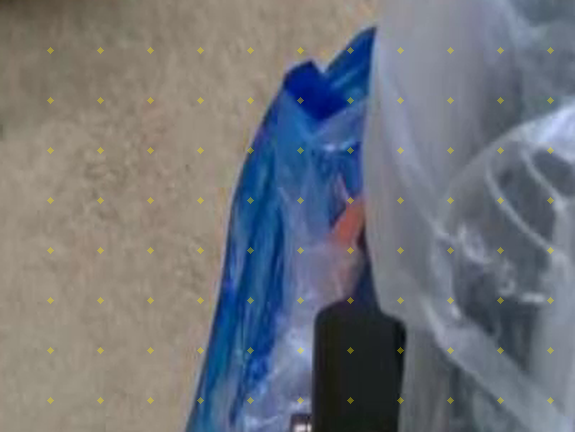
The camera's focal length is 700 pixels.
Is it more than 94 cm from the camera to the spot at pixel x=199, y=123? no
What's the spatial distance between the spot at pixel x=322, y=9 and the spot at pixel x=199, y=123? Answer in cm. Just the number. 13.4
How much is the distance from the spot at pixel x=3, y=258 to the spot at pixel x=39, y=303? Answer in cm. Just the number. 3.2
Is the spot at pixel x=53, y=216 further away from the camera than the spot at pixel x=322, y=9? no
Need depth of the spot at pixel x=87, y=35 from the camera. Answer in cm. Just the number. 52.3
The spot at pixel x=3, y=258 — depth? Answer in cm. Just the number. 46.4
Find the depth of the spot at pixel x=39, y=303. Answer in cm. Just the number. 46.1
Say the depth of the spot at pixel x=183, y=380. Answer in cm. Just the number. 47.4
